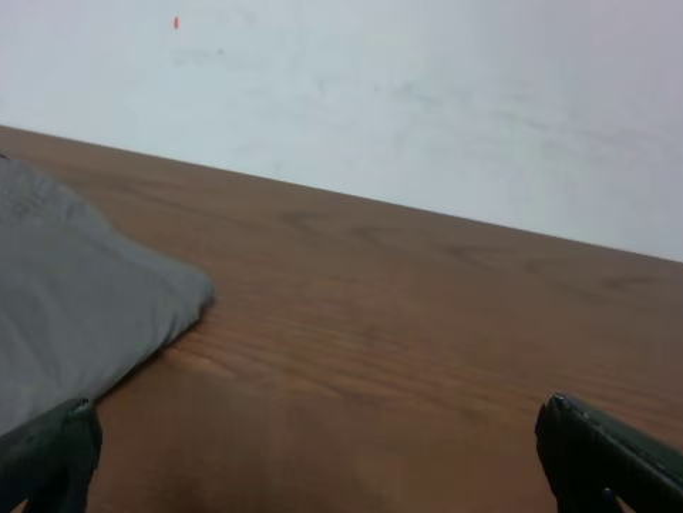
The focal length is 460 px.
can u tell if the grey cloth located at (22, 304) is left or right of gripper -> left
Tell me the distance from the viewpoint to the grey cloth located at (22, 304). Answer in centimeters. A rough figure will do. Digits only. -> 27
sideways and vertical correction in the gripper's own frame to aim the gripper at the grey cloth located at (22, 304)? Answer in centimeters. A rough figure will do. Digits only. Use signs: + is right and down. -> -18, 7
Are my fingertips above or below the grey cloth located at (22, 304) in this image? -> below
